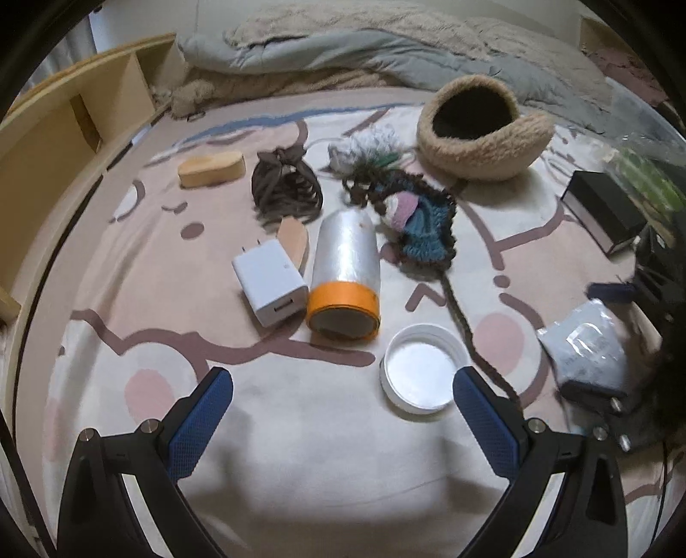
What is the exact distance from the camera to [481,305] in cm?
16.3

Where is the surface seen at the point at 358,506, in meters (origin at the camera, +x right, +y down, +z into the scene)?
(0.009, 0.108, 0.102)

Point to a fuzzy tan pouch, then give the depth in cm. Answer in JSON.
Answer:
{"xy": [482, 129], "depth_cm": 24.8}

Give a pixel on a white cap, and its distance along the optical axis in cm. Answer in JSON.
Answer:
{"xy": [422, 371], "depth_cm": 14.2}

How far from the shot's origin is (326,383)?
0.470 ft

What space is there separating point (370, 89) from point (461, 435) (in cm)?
64.4

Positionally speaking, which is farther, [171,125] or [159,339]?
[171,125]

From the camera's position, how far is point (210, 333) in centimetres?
15.9

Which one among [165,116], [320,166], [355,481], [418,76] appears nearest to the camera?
[355,481]

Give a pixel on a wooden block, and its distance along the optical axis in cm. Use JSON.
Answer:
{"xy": [212, 169], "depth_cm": 24.6}

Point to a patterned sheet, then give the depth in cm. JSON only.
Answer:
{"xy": [300, 429], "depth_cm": 12.8}

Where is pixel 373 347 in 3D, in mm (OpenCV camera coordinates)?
(20, 32, 156)

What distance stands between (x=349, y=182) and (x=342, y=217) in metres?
0.097

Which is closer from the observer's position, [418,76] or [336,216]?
[336,216]

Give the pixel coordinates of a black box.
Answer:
(605, 210)

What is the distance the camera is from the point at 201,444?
0.244 ft

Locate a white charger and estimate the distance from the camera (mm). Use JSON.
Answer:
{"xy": [270, 281], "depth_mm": 148}

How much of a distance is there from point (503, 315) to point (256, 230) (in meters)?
0.207

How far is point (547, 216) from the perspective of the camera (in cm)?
20.2

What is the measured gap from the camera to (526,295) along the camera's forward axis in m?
0.162

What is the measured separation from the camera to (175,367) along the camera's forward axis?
14.2 cm

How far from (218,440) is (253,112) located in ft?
1.791

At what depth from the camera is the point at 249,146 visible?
28.3cm
